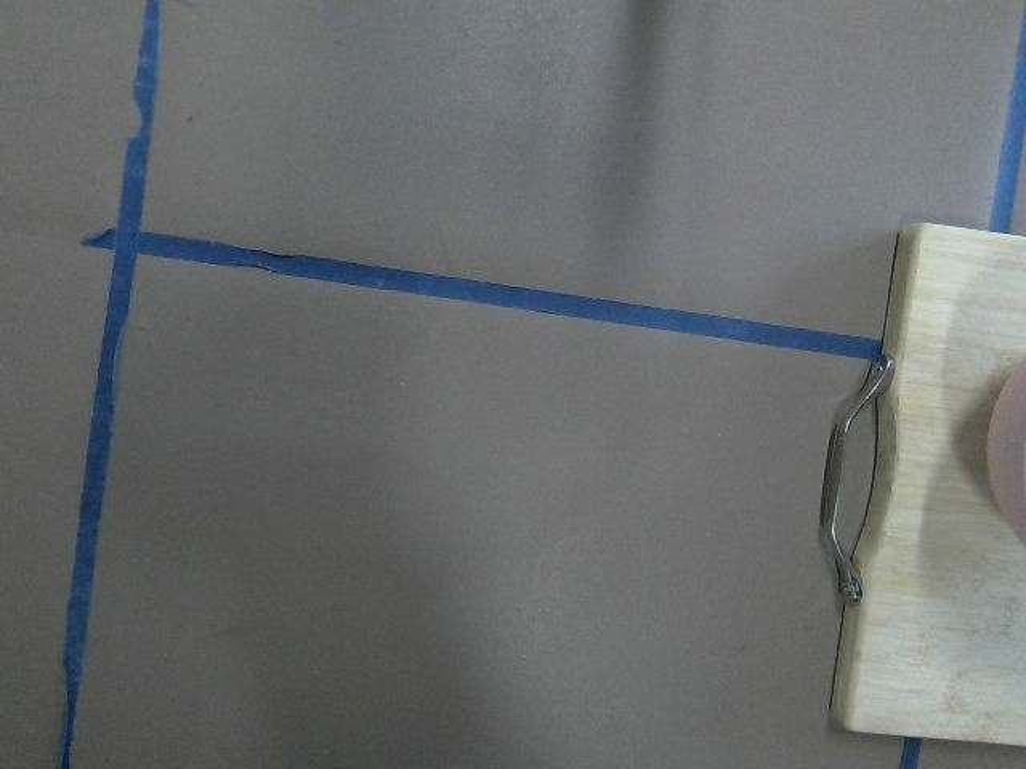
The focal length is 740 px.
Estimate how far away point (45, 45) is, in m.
0.33
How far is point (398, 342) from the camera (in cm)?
34.0
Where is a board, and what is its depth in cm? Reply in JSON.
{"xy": [932, 652], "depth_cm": 34.7}
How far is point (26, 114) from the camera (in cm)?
32.6
